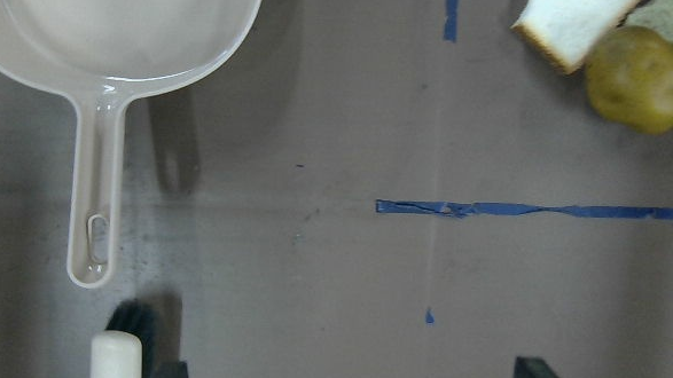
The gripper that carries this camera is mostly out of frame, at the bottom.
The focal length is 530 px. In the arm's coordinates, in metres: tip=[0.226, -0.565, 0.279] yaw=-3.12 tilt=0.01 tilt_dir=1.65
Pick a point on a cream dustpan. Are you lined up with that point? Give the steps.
Cream dustpan: pixel (103, 6)
Going straight down, the gripper lands at: (323, 215)
Offset right in the image ≈ -0.169 m
Offset up in the image ≈ 0.171 m
Image right, in the arm's axes = (cos(yaw), sin(yaw)) = (cos(-3.12), sin(-3.12)) = (-1.000, -0.022)
Image up, in the arm's axes = (-sin(yaw), cos(yaw)) = (0.022, -1.000)
Move = offset right * image right + offset up * image up = -0.169 * (-1.000, -0.022) + 0.171 * (0.022, -1.000) = (0.173, -0.167) m
New position = tip + move = (0.226, -0.565) + (0.173, -0.167) = (0.399, -0.732) m
Distance to move = sqrt(0.173^2 + (-0.167)^2) = 0.240 m
Lined up (within 0.02 m)? 0.240 >= 0.02, so no
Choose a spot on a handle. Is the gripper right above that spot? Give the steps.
Handle: pixel (101, 115)
Going straight down, the gripper lands at: (323, 215)
Offset right in the image ≈ -0.154 m
Offset up in the image ≈ 0.085 m
Image right, in the arm's axes = (cos(yaw), sin(yaw)) = (cos(-3.12), sin(-3.12)) = (-1.000, -0.022)
Image up, in the arm's axes = (-sin(yaw), cos(yaw)) = (0.022, -1.000)
Move = offset right * image right + offset up * image up = -0.154 * (-1.000, -0.022) + 0.085 * (0.022, -1.000) = (0.156, -0.082) m
New position = tip + move = (0.226, -0.565) + (0.156, -0.082) = (0.382, -0.647) m
Distance to move = sqrt(0.156^2 + (-0.082)^2) = 0.176 m
Lined up (within 0.02 m)? 0.176 >= 0.02, so no
